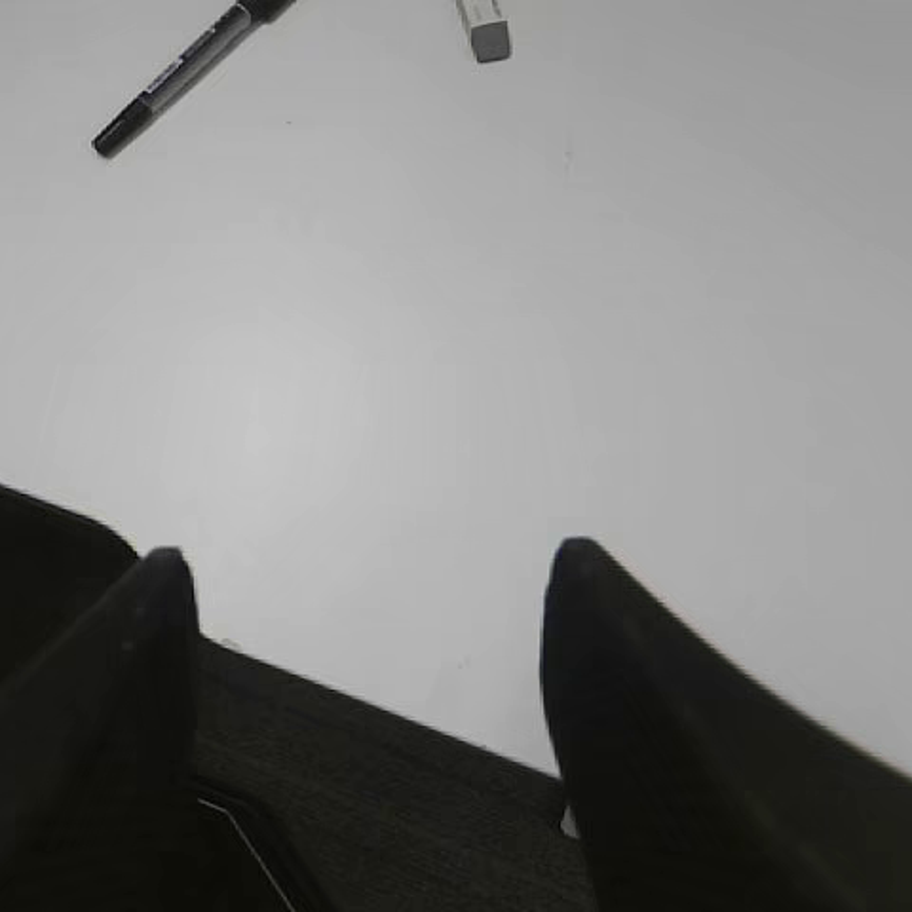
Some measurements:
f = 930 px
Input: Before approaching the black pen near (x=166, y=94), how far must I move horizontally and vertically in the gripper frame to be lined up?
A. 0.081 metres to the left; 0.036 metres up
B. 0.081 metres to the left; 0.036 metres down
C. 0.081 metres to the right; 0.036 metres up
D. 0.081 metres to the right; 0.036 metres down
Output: A.
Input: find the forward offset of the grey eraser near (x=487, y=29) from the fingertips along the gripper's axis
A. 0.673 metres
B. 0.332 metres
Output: B.
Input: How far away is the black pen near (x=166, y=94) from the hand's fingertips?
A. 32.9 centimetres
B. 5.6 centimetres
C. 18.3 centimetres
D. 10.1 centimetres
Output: A.
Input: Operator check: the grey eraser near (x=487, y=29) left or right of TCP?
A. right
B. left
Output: A.
